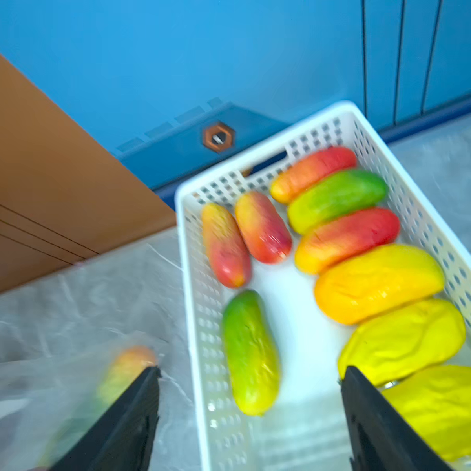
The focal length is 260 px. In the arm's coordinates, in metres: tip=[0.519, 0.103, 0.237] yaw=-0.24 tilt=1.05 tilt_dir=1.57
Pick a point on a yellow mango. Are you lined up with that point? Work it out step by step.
Yellow mango: at (409, 339)
Going straight down, the gripper lands at: (334, 393)
Gap right in the picture ≈ 0.075 m
Gap up in the picture ≈ 0.038 m
Picture right, in the arm's axes = (cos(yaw), sin(yaw)) = (cos(-0.24), sin(-0.24)) = (0.971, -0.238)
Picture up, in the arm's axes = (-sin(yaw), cos(yaw)) = (0.238, 0.971)
Move = gap right * picture right + gap up * picture up = 0.075 * (0.971, -0.238) + 0.038 * (0.238, 0.971) = (0.082, 0.019) m
New position = tip + move = (0.519, 0.103) + (0.082, 0.019) = (0.601, 0.122) m
Length of the move = sqrt(0.082^2 + 0.019^2) = 0.084 m
Lined up (within 0.02 m)? 0.084 >= 0.02, so no
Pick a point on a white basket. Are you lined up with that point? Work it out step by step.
White basket: at (299, 435)
Going straight down, the gripper lands at: (334, 393)
Gap right in the picture ≈ -0.040 m
Gap up in the picture ≈ -0.035 m
Picture right, in the arm's axes = (cos(yaw), sin(yaw)) = (cos(-0.24), sin(-0.24)) = (0.971, -0.238)
Picture up, in the arm's axes = (-sin(yaw), cos(yaw)) = (0.238, 0.971)
Move = gap right * picture right + gap up * picture up = -0.040 * (0.971, -0.238) + (-0.035) * (0.238, 0.971) = (-0.047, -0.024) m
New position = tip + move = (0.519, 0.103) + (-0.047, -0.024) = (0.472, 0.079) m
Length of the move = sqrt((-0.047)^2 + (-0.024)^2) = 0.053 m
Lined up (within 0.02 m)? 0.053 >= 0.02, so no
